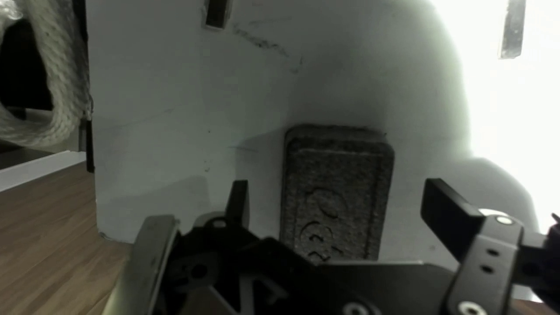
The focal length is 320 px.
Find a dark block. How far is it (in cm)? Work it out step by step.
Location: (341, 184)
Endpoints: (281, 191), (387, 197)
Size in pixels = sqrt((387 - 281)^2 + (197 - 191)^2) = 106 px
True size ≈ 5.2 cm
Depth = focal length * true size / size in pixels = 320 * 5.2 / 106 = 15.7 cm
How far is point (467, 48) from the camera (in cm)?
15.6
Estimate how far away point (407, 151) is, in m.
0.171
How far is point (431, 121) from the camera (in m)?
0.166
